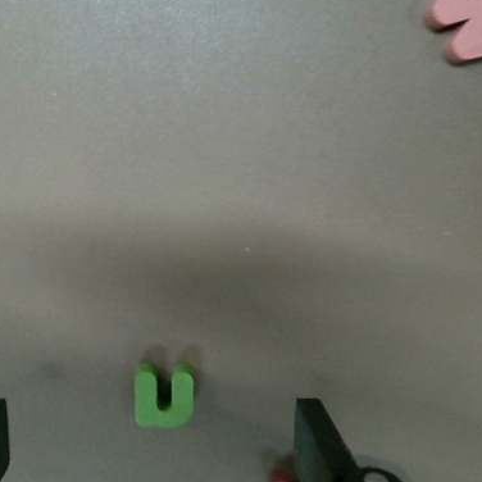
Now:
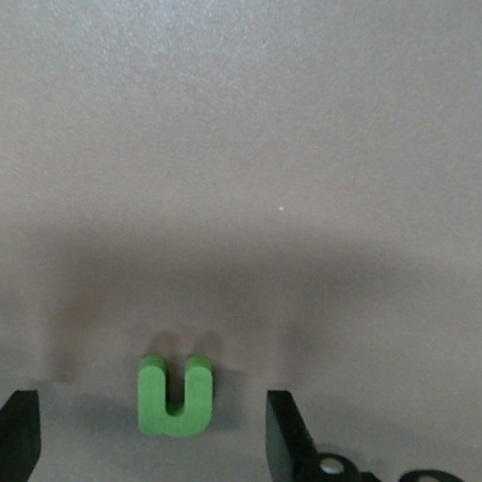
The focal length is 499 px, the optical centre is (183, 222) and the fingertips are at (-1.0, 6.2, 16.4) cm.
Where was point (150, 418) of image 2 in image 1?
[144, 410]
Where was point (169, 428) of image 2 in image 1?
[160, 420]
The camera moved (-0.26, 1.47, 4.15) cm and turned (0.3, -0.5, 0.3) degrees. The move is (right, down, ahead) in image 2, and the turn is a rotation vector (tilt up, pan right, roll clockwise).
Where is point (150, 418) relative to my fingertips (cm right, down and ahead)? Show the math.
Same point in image 1: (144, 410)
Lens distortion: small
With the camera's turn undone = (144, 410) rotated by (-0.3, 0.5, -0.3) degrees = (149, 413)
Disparity in y = 413 - 418 = -5 px, too small to triangulate
Depth by eye ≈ 15.5 cm
Right of the camera = (x - centre x) × depth / focal length = (150 - 183) × 15.5 / 499 = -1.0 cm
Down from the camera = (y - centre y) × depth / focal length = (418 - 222) × 15.5 / 499 = 6.1 cm
Offset = (right, down, depth) - fingertips = (-1.0, 6.1, 15.5) - (-1.0, 6.2, 16.4) = (0.0, -0.1, -0.9) cm
Between the fingers? yes
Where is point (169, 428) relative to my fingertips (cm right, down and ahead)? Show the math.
Same point in image 1: (160, 420)
Lens distortion: small
With the camera's turn undone = (160, 420) rotated by (-0.3, 0.5, -0.3) degrees = (165, 423)
Disparity in y = 423 - 428 = -5 px, too small to triangulate
Depth by eye ≈ 15.6 cm
Right of the camera = (x - centre x) × depth / focal length = (169 - 183) × 15.6 / 499 = -0.4 cm
Down from the camera = (y - centre y) × depth / focal length = (428 - 222) × 15.6 / 499 = 6.4 cm
Offset = (right, down, depth) - fingertips = (-0.4, 6.4, 15.6) - (-1.0, 6.2, 16.4) = (0.6, 0.2, -0.8) cm
Between the fingers? yes
